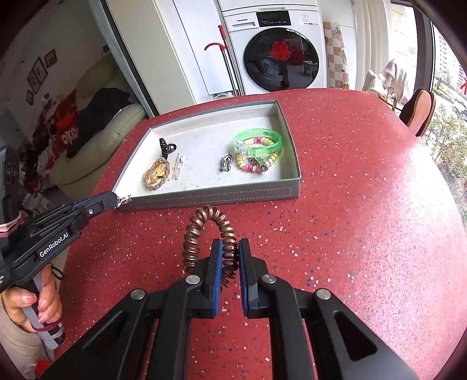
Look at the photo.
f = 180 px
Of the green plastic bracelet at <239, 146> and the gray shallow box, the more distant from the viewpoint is the gray shallow box.
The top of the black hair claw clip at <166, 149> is 3 centimeters above the table.
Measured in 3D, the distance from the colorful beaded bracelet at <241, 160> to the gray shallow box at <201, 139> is 12 centimeters.
